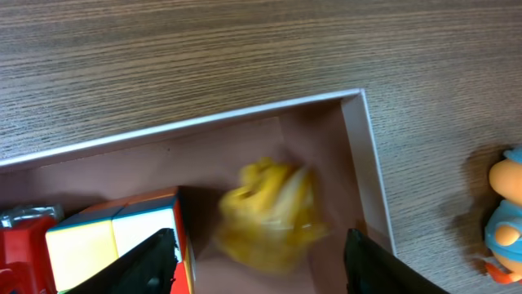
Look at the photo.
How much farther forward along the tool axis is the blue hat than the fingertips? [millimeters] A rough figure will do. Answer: 107
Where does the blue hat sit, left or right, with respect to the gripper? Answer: right
